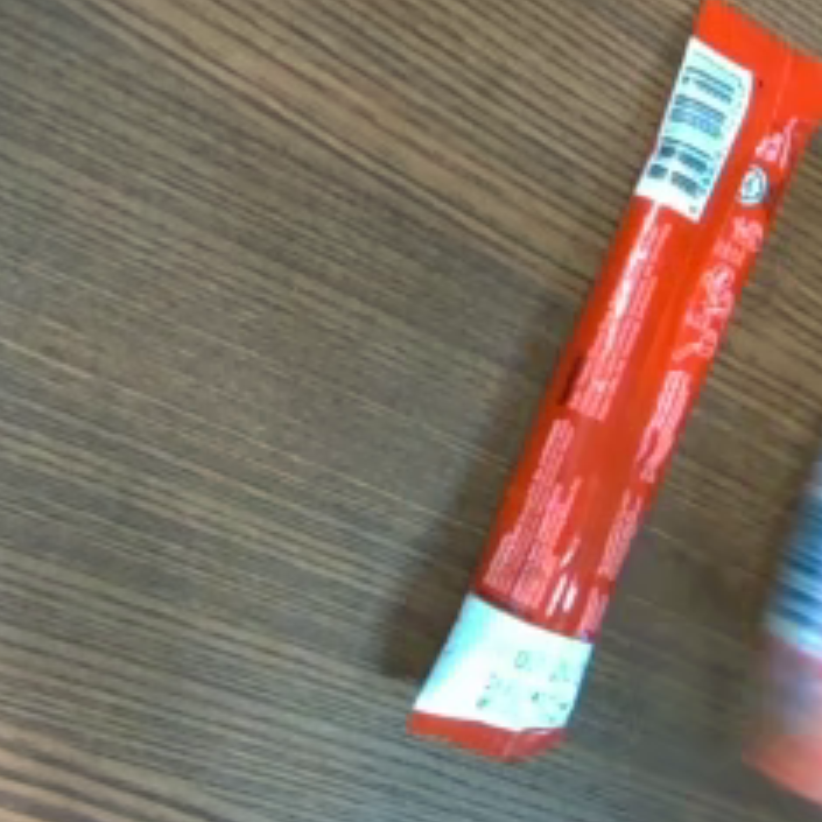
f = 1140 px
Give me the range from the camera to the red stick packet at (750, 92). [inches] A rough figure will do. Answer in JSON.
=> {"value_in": 9}
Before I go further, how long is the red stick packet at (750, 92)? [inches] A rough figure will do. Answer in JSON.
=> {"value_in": 6}
